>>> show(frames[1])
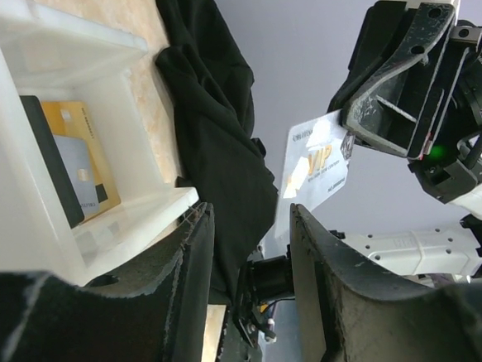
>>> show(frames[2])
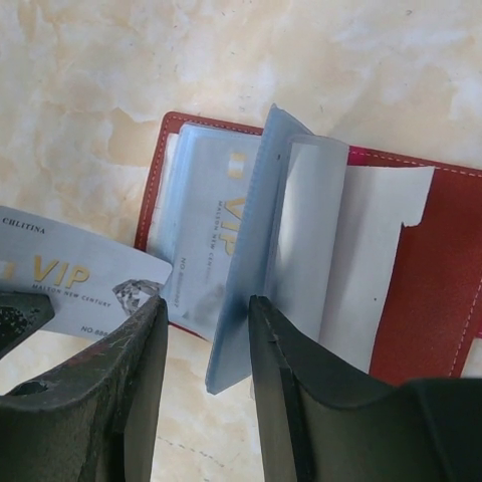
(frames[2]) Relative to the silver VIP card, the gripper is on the right.
